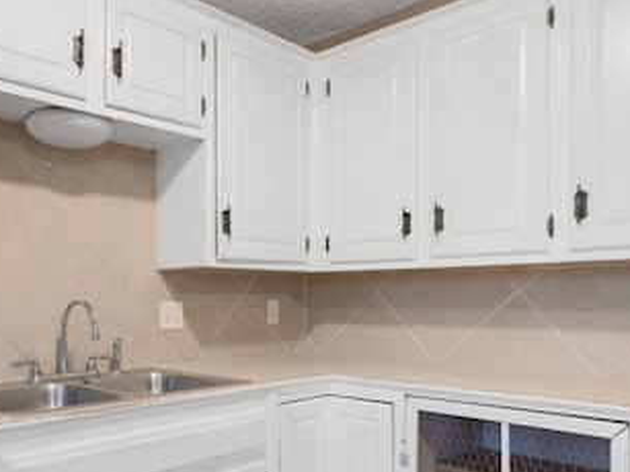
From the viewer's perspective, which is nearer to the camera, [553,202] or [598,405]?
[598,405]

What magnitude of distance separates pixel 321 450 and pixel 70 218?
3.99 ft

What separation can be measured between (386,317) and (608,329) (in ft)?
2.86

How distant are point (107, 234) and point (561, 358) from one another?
172 centimetres

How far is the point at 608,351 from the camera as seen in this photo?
2.21m

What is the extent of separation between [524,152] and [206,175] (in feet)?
3.56

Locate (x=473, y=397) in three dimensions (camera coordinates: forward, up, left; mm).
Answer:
(1826, -481, -456)

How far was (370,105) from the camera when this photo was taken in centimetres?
249

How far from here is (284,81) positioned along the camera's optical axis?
252 cm

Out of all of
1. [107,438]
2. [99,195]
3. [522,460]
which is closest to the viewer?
[107,438]

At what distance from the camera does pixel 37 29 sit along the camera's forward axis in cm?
169

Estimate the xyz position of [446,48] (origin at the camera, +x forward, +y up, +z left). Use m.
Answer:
(2.30, 0.66, -0.45)

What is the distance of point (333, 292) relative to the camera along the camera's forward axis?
2.97 metres

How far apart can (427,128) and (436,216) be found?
326 millimetres

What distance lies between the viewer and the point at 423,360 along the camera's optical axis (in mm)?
2606

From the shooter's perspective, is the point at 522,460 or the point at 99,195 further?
the point at 99,195

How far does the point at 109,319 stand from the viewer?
216cm

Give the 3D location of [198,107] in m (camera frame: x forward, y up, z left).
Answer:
(2.16, 0.45, 0.43)

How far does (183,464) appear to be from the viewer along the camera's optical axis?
1.61 m

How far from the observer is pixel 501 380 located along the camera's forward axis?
2.05 m

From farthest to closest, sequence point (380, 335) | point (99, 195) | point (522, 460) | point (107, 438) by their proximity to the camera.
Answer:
point (380, 335)
point (99, 195)
point (522, 460)
point (107, 438)

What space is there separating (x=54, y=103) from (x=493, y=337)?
71.3 inches

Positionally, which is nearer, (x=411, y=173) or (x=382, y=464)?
(x=382, y=464)
